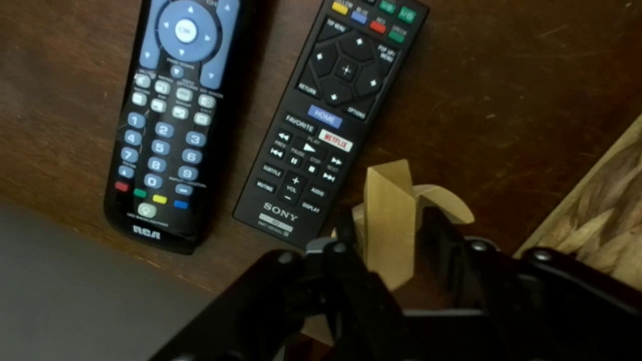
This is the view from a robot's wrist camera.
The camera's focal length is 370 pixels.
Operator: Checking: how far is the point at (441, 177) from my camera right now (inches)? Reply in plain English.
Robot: The point at (441, 177) lies at roughly 7.7 inches from the camera.
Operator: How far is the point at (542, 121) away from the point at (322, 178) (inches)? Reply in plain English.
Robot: distance from the point at (542, 121) to the point at (322, 178) is roughly 4.5 inches
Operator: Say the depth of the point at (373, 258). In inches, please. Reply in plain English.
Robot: By my estimate, the point at (373, 258) is 6.4 inches from the camera.
